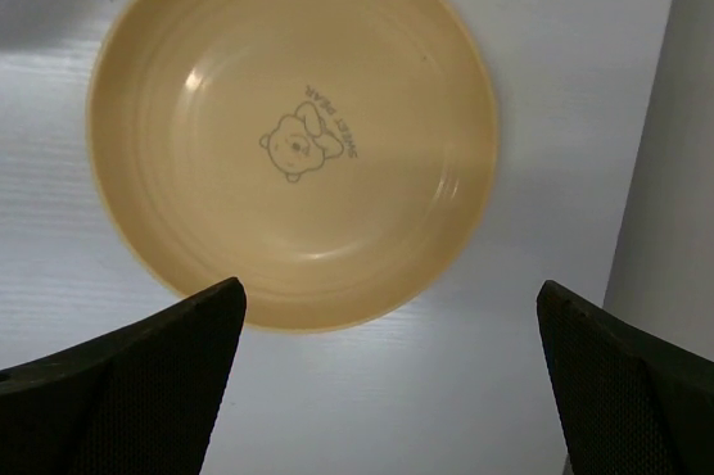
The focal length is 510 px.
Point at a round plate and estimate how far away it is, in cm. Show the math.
Position in the image: (297, 127)
Edge pixels: (105, 47), (483, 208)
Size in pixels = √((483 - 105)² + (208 - 47)²) = 411 px
Actual size ≈ 20.3 cm
Depth = focal length × actual size / size in pixels = 510 × 20.3 / 411 = 25.2 cm
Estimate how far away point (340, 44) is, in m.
0.263
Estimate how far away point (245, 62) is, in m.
0.255
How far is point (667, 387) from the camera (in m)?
0.074
